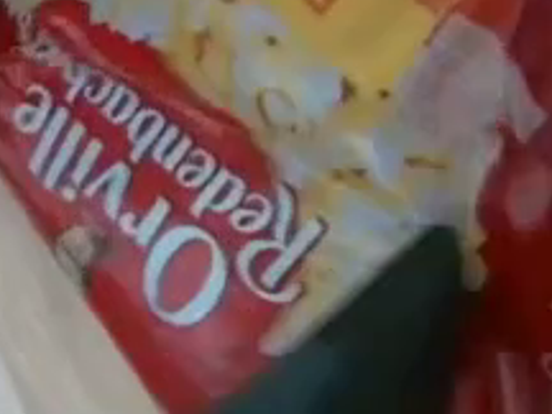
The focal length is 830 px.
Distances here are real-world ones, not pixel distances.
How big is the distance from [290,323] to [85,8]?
0.064m

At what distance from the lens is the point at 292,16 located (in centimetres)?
11.5

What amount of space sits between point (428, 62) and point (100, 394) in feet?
0.302

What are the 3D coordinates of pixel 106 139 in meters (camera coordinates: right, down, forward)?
(-0.026, -0.011, 0.141)

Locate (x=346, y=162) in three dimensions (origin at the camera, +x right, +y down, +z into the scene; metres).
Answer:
(0.010, -0.006, 0.115)

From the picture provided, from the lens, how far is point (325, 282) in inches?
4.64

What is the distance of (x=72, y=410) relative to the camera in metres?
0.166

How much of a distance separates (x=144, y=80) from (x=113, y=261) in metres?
0.029

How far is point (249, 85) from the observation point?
4.84 inches

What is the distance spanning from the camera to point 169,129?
0.441ft

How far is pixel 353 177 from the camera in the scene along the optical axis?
0.115m

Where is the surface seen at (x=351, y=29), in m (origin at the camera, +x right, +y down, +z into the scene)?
(0.010, -0.024, 0.109)

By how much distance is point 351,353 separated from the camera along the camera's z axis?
0.072 meters

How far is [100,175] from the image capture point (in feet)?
0.462

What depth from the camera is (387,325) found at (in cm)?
7.7

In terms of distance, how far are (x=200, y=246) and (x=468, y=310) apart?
4.6cm
